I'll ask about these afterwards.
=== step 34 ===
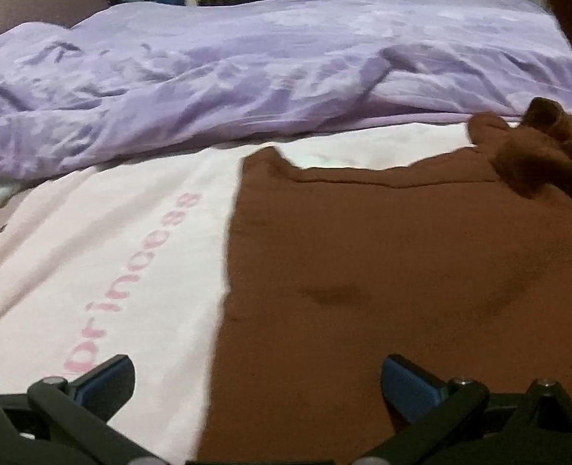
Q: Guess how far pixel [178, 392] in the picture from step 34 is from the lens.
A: 20.8cm
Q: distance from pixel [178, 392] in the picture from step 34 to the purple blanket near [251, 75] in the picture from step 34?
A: 38.7cm
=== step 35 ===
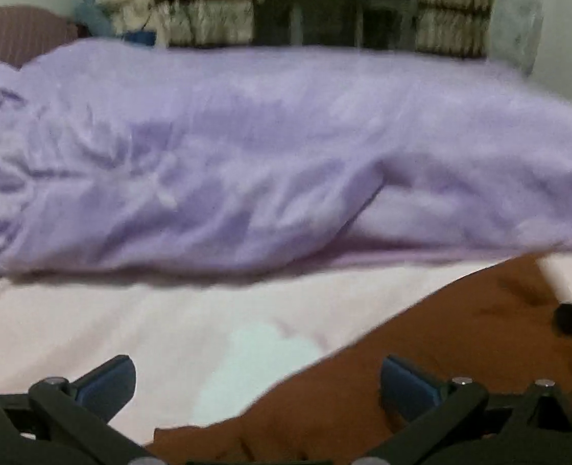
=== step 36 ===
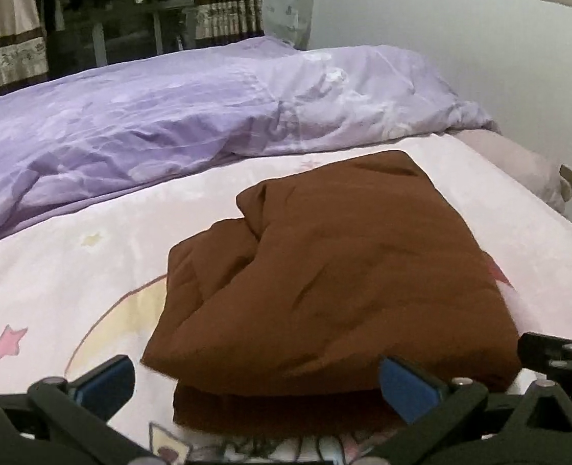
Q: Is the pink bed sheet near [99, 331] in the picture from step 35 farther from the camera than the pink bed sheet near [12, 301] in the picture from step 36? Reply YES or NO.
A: NO
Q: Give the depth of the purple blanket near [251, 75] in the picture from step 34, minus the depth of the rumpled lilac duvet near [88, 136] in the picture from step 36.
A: -15.5cm
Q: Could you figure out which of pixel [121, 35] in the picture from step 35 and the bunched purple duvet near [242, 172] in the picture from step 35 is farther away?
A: Pixel [121, 35] in the picture from step 35
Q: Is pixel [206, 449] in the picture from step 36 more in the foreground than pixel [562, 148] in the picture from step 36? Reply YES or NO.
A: YES
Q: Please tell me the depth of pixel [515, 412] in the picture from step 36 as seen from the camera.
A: 7.0cm
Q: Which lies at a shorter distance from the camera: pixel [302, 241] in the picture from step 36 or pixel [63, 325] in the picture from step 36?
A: Pixel [302, 241] in the picture from step 36
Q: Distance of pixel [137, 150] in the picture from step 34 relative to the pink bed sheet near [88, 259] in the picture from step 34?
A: 18.7cm
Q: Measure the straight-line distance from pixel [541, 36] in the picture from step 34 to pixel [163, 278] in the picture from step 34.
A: 68.2cm
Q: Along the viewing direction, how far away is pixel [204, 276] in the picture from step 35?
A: 34.1cm
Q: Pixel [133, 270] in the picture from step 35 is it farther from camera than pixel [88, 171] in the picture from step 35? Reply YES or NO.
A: NO
